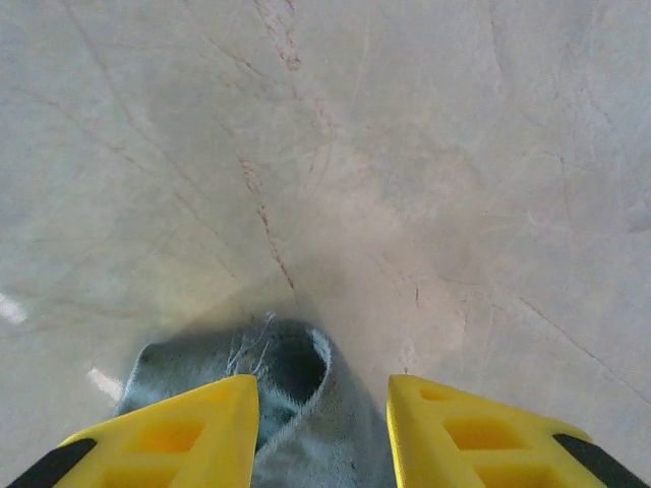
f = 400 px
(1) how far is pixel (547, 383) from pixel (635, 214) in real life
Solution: 7.1 cm
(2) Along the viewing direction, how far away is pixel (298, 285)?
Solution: 11.6 cm
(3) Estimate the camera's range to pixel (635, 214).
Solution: 14.0 cm
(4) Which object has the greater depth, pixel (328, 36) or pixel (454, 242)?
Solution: Pixel (454, 242)
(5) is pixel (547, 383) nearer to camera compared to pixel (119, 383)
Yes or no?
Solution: No
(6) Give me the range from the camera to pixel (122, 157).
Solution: 9.5 cm
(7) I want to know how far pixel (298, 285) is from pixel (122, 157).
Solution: 5.7 cm
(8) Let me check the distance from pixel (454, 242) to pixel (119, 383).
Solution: 10.7 cm
